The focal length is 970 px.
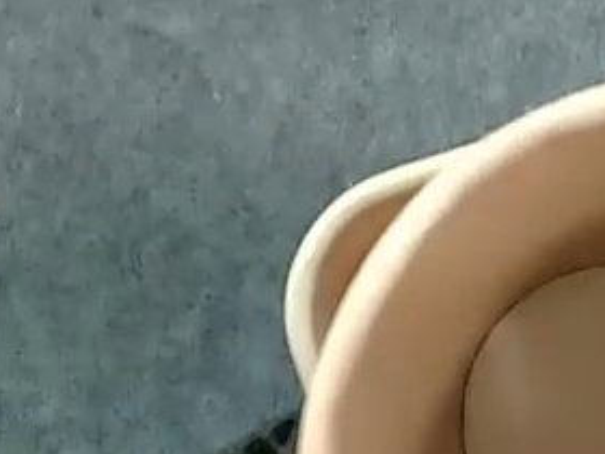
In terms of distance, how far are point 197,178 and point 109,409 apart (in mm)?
69

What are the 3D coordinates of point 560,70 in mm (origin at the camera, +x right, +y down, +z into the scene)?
(71, -43, 269)

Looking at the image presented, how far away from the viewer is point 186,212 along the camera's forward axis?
0.908ft

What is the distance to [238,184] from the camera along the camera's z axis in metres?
0.276

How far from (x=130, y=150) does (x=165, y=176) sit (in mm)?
13

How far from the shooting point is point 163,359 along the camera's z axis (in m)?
0.268

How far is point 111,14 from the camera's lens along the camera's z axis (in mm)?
295

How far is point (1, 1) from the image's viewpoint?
0.303 meters

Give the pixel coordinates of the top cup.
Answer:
(593, 180)

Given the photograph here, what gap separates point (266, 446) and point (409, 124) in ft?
0.527

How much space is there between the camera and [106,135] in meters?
0.287

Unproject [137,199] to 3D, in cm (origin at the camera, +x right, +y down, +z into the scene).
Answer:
(-4.7, -0.8, 28.0)

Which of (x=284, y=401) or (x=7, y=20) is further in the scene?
(x=7, y=20)

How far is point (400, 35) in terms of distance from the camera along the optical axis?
27.8 centimetres

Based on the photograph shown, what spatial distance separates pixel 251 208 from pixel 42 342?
2.74 inches

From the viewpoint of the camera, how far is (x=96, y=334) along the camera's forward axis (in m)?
0.273
